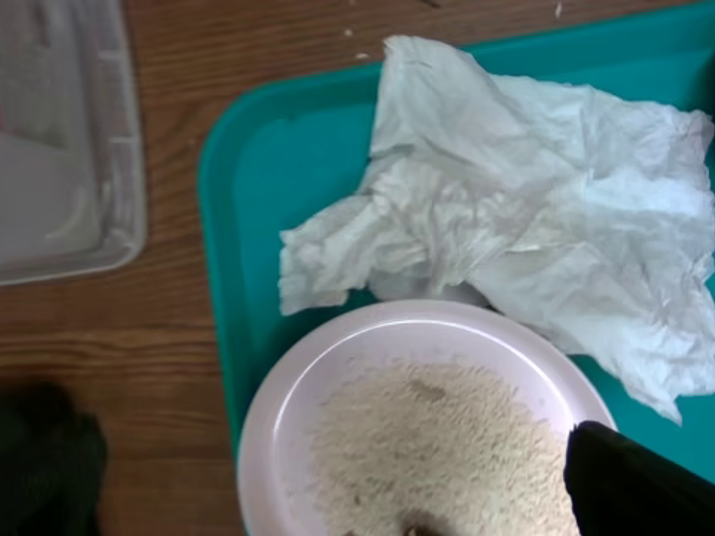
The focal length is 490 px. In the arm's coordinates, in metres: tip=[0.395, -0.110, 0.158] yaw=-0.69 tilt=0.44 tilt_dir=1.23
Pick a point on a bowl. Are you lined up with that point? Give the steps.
Bowl: pixel (417, 329)
Going straight down, the gripper lands at: (382, 327)
Error right in the image ≈ 0.017 m
Error up in the image ≈ -0.002 m
Image right, in the arm's axes = (cos(yaw), sin(yaw)) = (cos(-0.69), sin(-0.69)) = (0.771, -0.637)
Image up, in the arm's axes = (-sin(yaw), cos(yaw)) = (0.637, 0.771)
Move = error right × image right + error up × image up = 0.017 × (0.771, -0.637) + (-0.002) × (0.637, 0.771) = (0.012, -0.012) m
Target = tip + move = (0.395, -0.110) + (0.012, -0.012) = (0.407, -0.122) m
Length of the move = √(0.012² + (-0.012)²) = 0.017 m
Lined up (within 0.02 m)? 0.017 < 0.02, so yes
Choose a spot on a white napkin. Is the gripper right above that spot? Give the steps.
White napkin: pixel (531, 207)
Going straight down, the gripper lands at: (382, 327)
Error right in the image ≈ 0.064 m
Error up in the image ≈ 0.057 m
Image right, in the arm's axes = (cos(yaw), sin(yaw)) = (cos(-0.69), sin(-0.69)) = (0.771, -0.637)
Image up, in the arm's axes = (-sin(yaw), cos(yaw)) = (0.637, 0.771)
Move = error right × image right + error up × image up = 0.064 × (0.771, -0.637) + 0.057 × (0.637, 0.771) = (0.086, 0.003) m
Target = tip + move = (0.395, -0.110) + (0.086, 0.003) = (0.481, -0.107) m
Length of the move = √(0.086² + 0.003²) = 0.086 m
Lined up (within 0.02 m)? 0.086 ≥ 0.02, so no
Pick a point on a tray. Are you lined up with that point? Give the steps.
Tray: pixel (666, 57)
Going straight down, the gripper lands at: (382, 327)
Error right in the image ≈ 0.129 m
Error up in the image ≈ 0.128 m
Image right, in the arm's axes = (cos(yaw), sin(yaw)) = (cos(-0.69), sin(-0.69)) = (0.771, -0.637)
Image up, in the arm's axes = (-sin(yaw), cos(yaw)) = (0.637, 0.771)
Move = error right × image right + error up × image up = 0.129 × (0.771, -0.637) + 0.128 × (0.637, 0.771) = (0.181, 0.017) m
Target = tip + move = (0.395, -0.110) + (0.181, 0.017) = (0.576, -0.093) m
Length of the move = √(0.181² + 0.017²) = 0.182 m
Lined up (within 0.02 m)? 0.182 ≥ 0.02, so no
